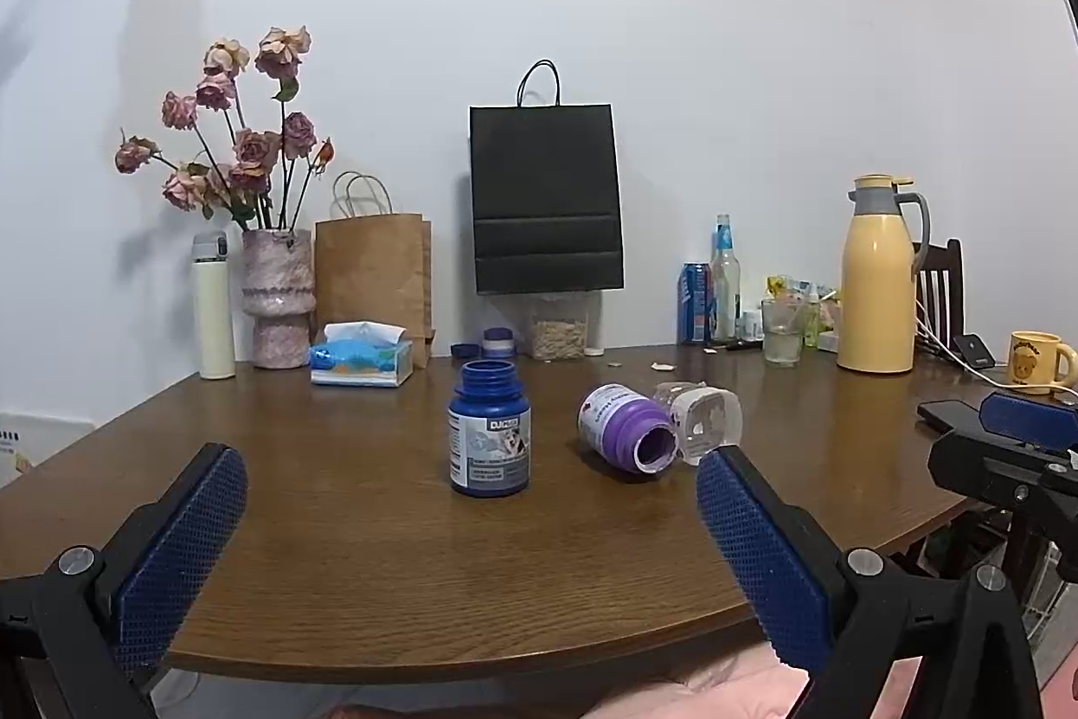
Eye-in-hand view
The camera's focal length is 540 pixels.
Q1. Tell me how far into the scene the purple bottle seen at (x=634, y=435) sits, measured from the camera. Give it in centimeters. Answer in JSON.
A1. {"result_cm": 38.8}

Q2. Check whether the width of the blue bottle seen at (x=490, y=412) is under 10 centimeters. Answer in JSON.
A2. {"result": true}

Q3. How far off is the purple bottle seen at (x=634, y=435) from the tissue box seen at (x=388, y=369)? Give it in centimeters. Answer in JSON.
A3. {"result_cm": 42.0}

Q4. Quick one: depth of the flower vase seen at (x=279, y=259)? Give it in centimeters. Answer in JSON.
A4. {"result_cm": 84.0}

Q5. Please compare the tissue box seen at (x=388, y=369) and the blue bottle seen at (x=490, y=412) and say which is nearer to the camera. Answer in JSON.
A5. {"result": "blue bottle"}

